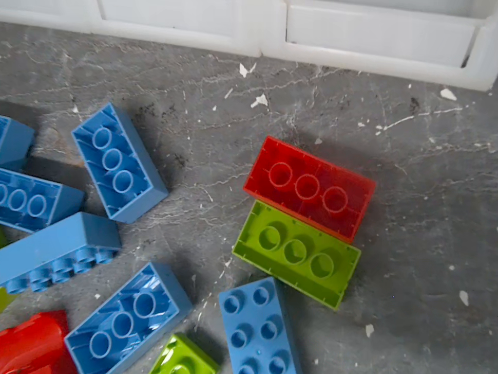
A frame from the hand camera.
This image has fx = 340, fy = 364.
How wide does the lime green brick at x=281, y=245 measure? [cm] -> approx. 3.2 centimetres
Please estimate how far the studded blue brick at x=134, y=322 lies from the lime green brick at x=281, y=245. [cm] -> approx. 9.0 centimetres
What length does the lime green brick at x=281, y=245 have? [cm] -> approx. 6.4 centimetres
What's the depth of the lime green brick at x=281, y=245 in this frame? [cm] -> approx. 19.4 centimetres
